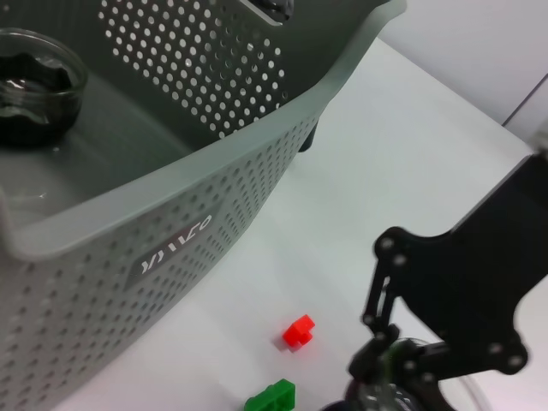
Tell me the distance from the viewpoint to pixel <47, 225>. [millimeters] 126
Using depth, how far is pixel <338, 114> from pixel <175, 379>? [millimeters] 402
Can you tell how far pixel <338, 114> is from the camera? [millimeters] 607
